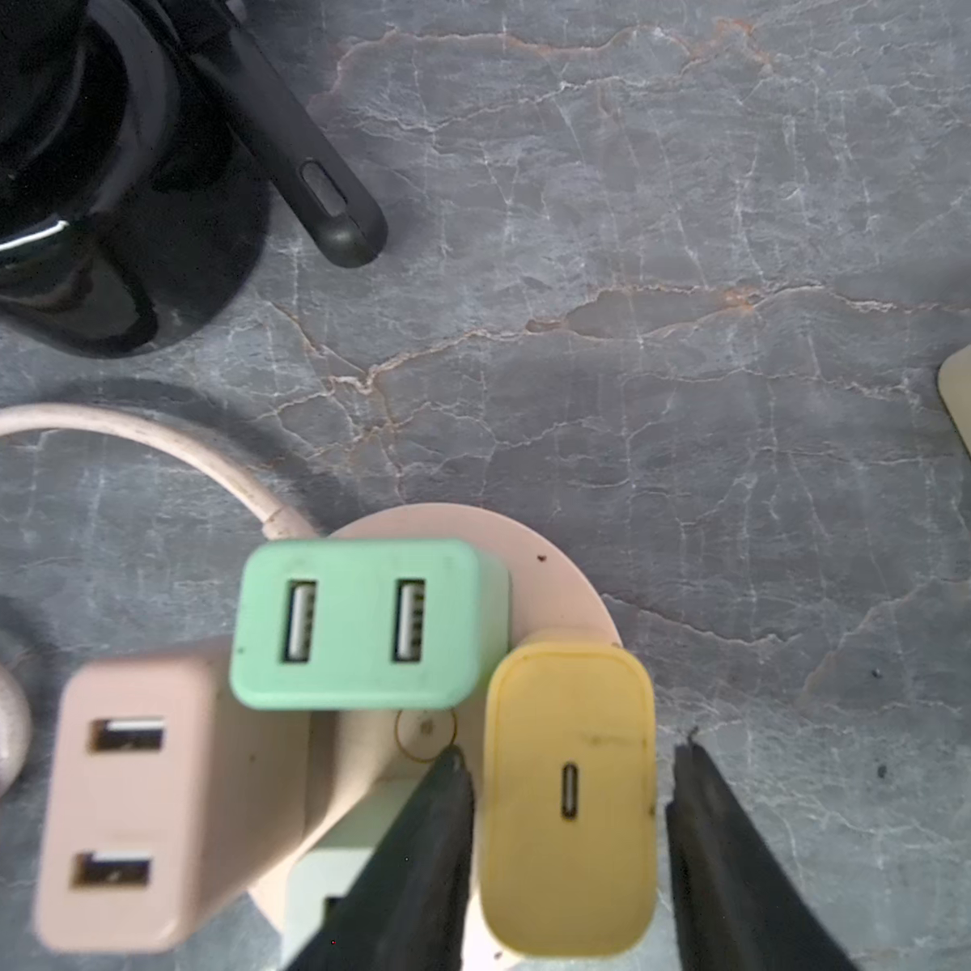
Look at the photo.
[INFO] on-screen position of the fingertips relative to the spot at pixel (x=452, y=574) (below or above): below
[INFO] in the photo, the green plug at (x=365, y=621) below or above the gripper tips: above
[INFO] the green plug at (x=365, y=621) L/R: left
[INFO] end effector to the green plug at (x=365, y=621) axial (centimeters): 0.6
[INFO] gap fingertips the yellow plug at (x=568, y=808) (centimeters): 1.4
